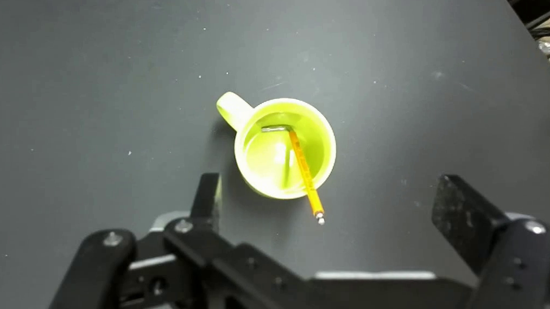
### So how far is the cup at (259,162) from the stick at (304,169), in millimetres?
89 mm

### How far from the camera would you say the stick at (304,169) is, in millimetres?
351 mm

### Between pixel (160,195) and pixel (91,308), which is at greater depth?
pixel (160,195)

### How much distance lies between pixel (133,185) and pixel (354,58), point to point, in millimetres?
283 mm

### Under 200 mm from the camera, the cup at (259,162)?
nope

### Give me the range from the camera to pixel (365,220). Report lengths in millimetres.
434 mm

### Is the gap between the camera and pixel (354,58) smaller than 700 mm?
yep

